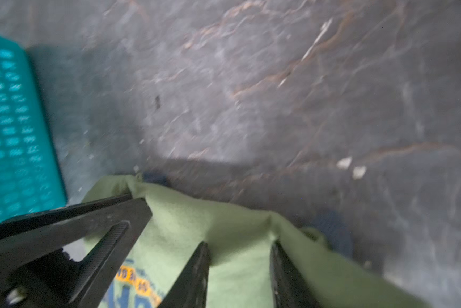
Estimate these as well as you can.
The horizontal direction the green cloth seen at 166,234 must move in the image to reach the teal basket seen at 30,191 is left.
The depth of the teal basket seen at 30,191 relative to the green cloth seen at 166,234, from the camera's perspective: farther.
